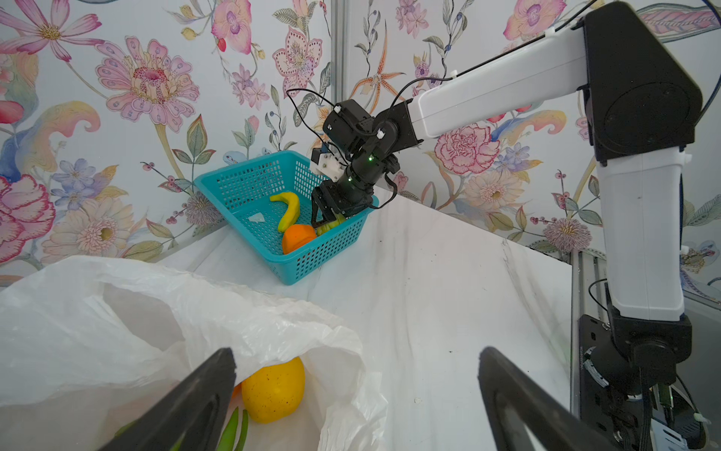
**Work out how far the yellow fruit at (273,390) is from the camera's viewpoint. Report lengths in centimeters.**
Roughly 28.9 cm.

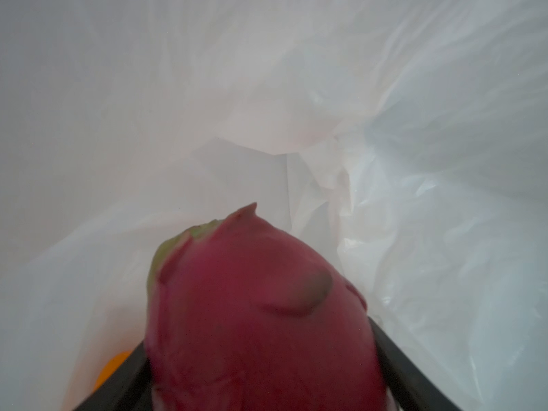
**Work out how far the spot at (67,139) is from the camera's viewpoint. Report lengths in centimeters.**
Roughly 18.9 cm.

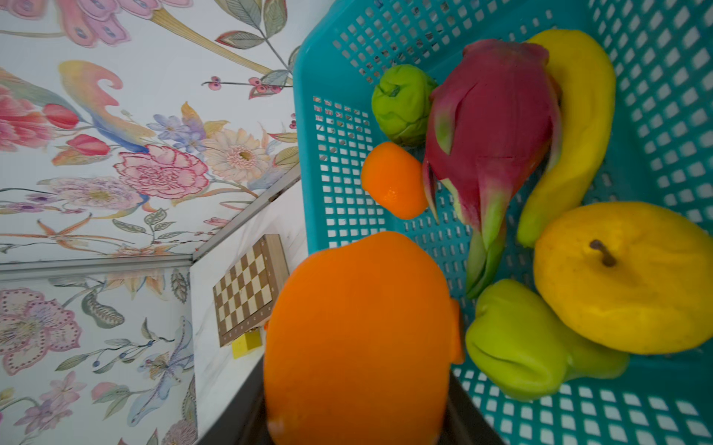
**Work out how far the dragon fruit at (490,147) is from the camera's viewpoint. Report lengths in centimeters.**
Roughly 16.4 cm.

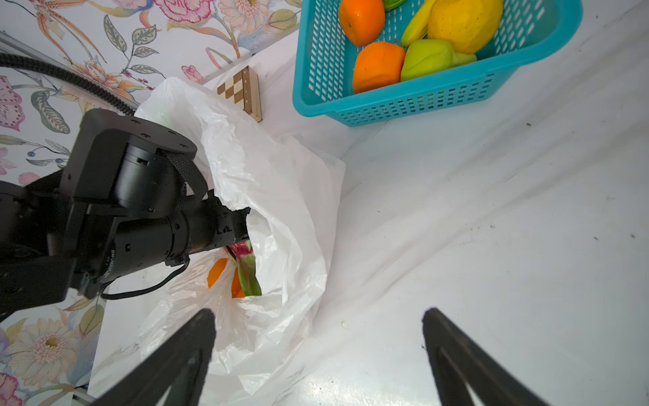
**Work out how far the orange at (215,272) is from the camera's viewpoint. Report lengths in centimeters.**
Roughly 34.2 cm.

